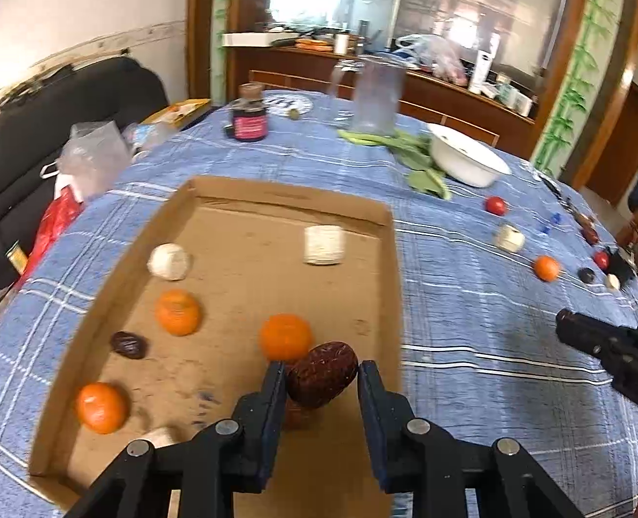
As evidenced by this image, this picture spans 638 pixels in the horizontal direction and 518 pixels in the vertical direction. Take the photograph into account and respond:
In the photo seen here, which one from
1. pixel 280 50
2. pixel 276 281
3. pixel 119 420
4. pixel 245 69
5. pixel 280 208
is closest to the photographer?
pixel 119 420

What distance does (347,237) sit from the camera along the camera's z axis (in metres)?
0.292

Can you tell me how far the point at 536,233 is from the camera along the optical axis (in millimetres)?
360

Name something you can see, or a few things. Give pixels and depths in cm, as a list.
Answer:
- small dark date [129, 345]: 16.8 cm
- cardboard tray [390, 274]: 23.3 cm
- red date [323, 375]: 10.9 cm

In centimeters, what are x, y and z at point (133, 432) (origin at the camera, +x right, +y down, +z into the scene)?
(-11.9, 10.6, 14.0)

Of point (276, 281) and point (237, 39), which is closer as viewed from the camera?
point (276, 281)

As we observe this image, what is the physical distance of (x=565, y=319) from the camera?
153 millimetres

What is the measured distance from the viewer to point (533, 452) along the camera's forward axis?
15.3 centimetres

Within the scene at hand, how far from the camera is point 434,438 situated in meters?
0.062

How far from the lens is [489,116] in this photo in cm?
81.6

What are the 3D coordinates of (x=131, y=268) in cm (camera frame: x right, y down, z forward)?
(-14.9, 0.4, 20.6)

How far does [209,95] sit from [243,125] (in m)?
1.223

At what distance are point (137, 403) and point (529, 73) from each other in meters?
1.361

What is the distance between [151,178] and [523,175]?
0.675 metres

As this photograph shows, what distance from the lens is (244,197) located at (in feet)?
0.947

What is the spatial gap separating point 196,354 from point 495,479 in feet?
0.619

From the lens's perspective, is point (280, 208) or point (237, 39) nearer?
point (280, 208)

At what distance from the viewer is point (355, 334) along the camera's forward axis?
21.6 centimetres
